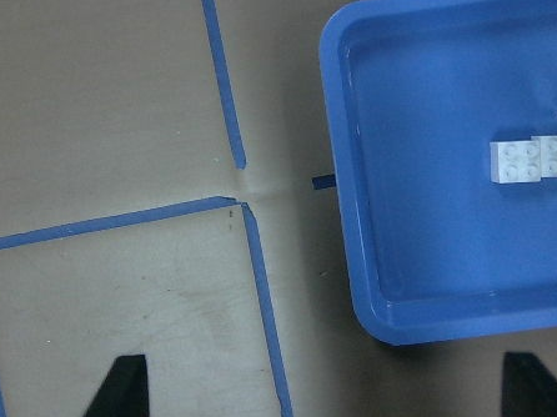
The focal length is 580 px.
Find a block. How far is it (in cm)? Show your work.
Position in the image: (513, 159)
Edge pixels: (491, 163), (540, 160)
Apparent size = √((540 - 491)² + (163 - 160)²) = 49 px
Physical size ≈ 3.6 cm
Depth = focal length × physical size / apparent size = 580 × 3.6 / 49 = 42.6 cm
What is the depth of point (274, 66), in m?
0.47
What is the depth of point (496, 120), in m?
0.47
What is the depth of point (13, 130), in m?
0.48
